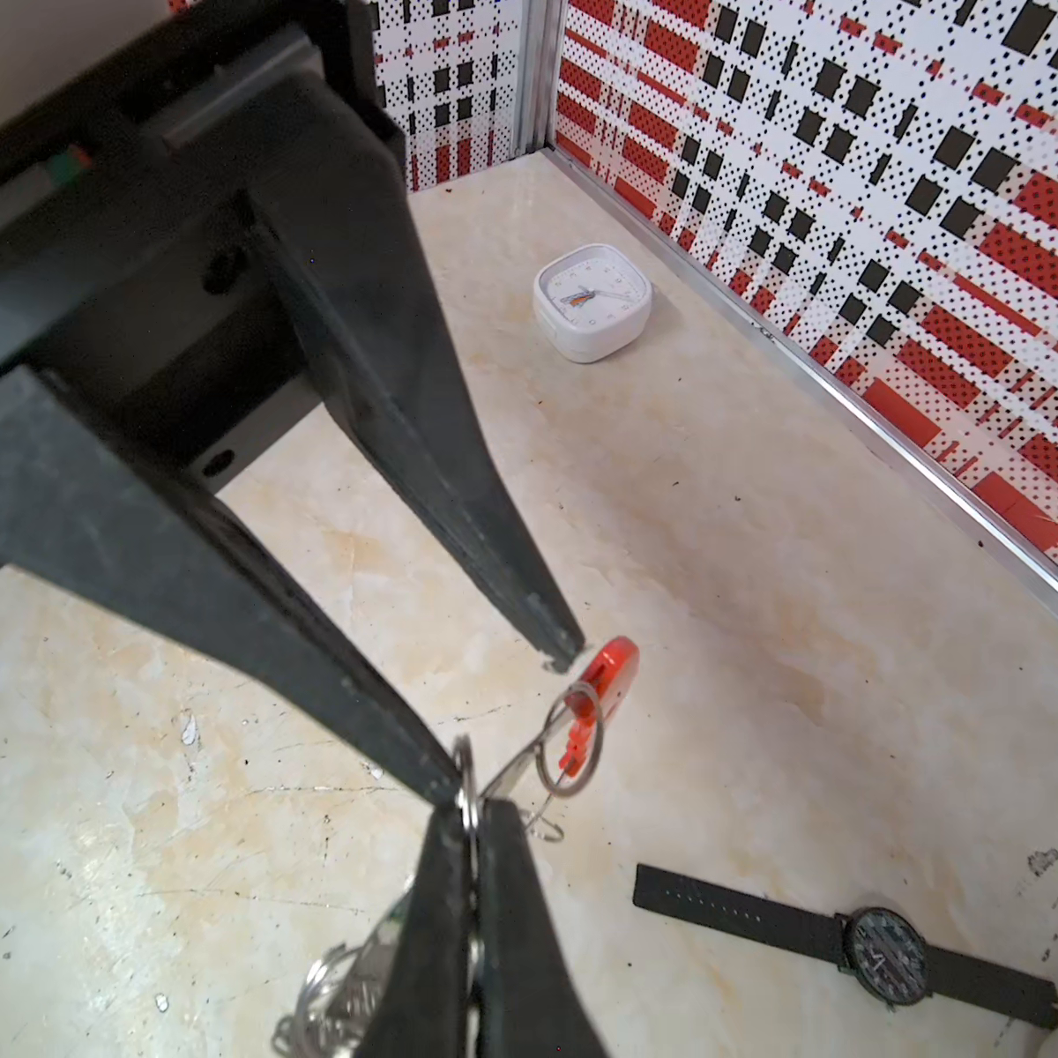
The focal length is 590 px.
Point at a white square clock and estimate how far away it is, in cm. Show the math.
Position in the image: (592, 301)
Edge pixels: (544, 331), (641, 272)
Apparent size = √((641 − 544)² + (331 − 272)²) = 114 px
Actual size ≈ 9.9 cm
Depth = focal length × actual size / apparent size = 590 × 9.9 / 114 = 51.2 cm
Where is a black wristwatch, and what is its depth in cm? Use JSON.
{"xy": [883, 953], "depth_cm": 31.0}
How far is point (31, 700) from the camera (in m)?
0.371
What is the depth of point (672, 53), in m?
0.571
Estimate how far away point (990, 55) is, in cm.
38.4
